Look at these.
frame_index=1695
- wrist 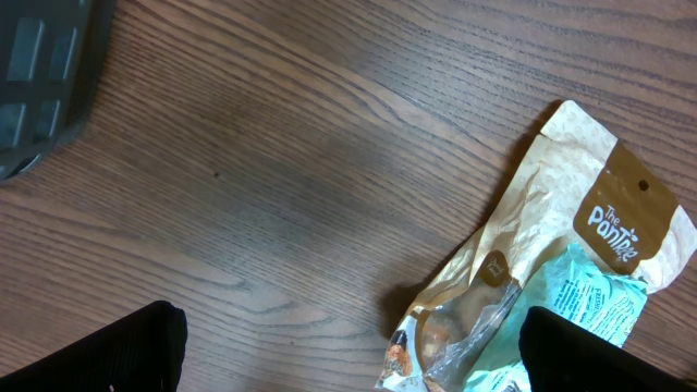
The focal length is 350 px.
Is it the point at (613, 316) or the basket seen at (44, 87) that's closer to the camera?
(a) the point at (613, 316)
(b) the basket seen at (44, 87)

(b) the basket seen at (44, 87)

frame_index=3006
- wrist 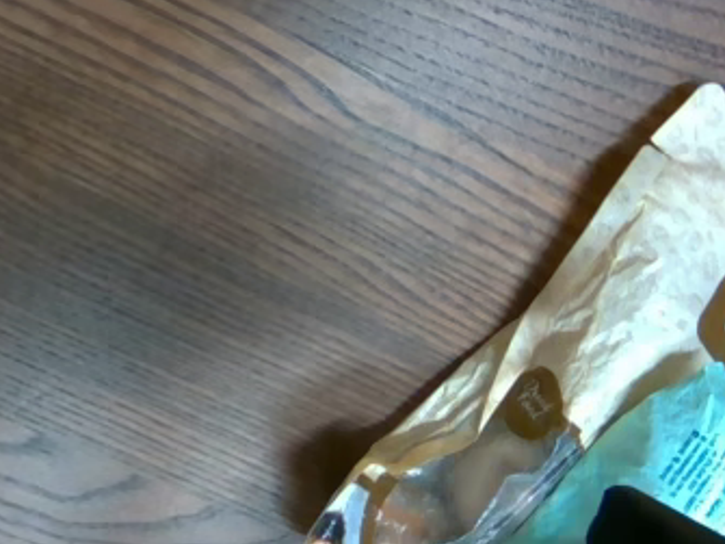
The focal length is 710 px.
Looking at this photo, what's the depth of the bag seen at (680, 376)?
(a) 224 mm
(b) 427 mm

(a) 224 mm

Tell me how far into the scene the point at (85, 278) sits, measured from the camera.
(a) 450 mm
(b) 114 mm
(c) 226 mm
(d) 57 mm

(c) 226 mm

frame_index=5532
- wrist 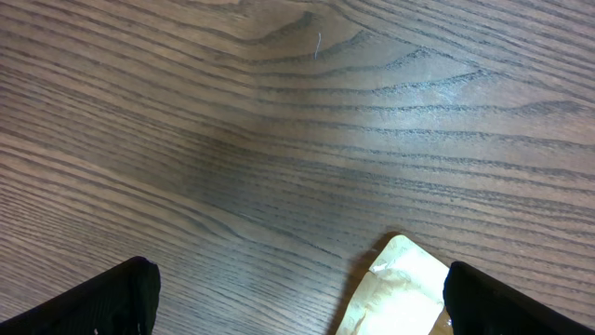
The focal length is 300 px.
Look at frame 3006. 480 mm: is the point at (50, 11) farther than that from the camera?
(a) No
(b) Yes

(a) No

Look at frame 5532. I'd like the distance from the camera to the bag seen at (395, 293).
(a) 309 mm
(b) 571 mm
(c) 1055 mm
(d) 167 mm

(d) 167 mm

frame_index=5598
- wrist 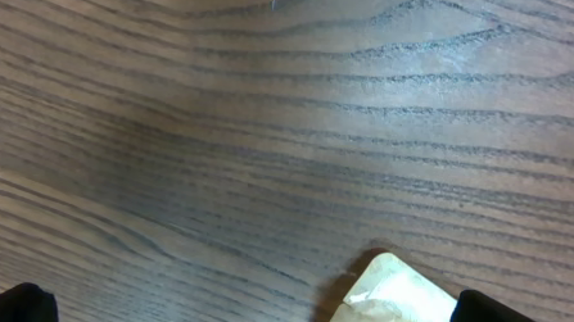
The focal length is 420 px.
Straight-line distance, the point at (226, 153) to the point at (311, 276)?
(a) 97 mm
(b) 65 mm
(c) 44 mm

(b) 65 mm

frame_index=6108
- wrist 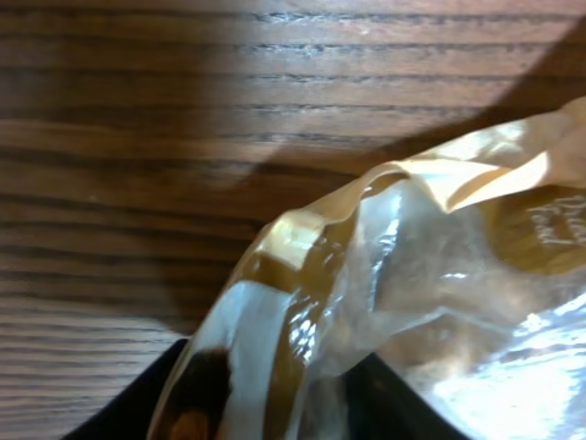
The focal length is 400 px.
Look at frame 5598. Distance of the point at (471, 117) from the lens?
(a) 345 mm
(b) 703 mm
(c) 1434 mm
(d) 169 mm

(d) 169 mm

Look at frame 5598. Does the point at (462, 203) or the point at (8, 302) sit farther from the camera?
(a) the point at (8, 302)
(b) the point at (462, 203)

(b) the point at (462, 203)

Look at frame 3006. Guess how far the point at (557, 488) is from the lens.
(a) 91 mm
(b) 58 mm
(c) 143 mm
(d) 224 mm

(d) 224 mm

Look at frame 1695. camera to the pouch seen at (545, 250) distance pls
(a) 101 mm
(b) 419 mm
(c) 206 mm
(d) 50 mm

(c) 206 mm

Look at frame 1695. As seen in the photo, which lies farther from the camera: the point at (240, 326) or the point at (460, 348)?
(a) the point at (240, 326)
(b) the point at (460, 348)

(a) the point at (240, 326)

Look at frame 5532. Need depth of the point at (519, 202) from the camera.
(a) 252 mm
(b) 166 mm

(b) 166 mm

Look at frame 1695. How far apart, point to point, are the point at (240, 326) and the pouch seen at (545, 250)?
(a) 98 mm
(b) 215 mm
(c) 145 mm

(b) 215 mm

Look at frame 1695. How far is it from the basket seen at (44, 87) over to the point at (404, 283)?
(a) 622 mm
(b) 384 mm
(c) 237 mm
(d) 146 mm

(c) 237 mm

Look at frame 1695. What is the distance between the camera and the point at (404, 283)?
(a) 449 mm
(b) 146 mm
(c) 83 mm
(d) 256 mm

(d) 256 mm

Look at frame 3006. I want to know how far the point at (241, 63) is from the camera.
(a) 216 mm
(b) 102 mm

(a) 216 mm

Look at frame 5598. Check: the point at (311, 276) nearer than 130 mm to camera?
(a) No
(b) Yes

(a) No

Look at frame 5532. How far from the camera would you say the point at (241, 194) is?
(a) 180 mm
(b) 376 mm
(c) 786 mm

(a) 180 mm

